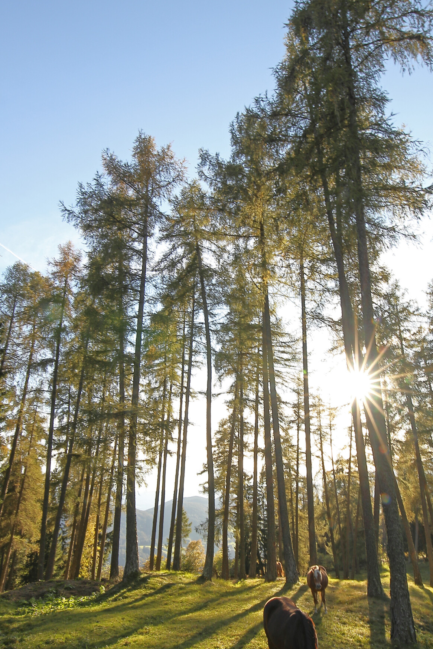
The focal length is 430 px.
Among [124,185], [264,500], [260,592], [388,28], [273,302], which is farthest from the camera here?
[264,500]

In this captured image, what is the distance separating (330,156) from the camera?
42.0ft

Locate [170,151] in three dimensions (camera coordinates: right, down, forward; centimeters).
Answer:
(-220, -852, 2213)

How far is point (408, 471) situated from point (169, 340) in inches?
678

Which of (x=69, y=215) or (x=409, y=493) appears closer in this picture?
(x=69, y=215)

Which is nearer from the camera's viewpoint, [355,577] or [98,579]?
[98,579]

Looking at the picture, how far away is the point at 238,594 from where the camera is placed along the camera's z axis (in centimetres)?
1563

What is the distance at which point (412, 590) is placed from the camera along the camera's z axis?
56.8 ft

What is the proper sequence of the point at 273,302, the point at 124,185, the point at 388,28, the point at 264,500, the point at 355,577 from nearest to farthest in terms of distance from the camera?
the point at 388,28 < the point at 273,302 < the point at 124,185 < the point at 355,577 < the point at 264,500

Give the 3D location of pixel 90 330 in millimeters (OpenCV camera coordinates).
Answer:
(-6059, 344, 21386)

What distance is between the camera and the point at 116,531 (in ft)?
75.9

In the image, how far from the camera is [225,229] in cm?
1923

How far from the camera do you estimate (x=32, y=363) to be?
24253 mm

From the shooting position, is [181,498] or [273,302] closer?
[273,302]

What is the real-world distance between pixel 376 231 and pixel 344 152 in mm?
2577

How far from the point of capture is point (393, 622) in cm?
960

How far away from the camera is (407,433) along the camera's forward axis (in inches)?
938

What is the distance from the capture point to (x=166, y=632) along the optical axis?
410 inches

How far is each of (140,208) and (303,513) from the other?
2792 centimetres

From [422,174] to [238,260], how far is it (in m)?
8.16

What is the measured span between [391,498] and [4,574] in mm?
22610

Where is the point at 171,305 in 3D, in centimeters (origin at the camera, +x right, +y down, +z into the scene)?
(-206, -85, 2053)

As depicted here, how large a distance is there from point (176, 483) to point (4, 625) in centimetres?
1320
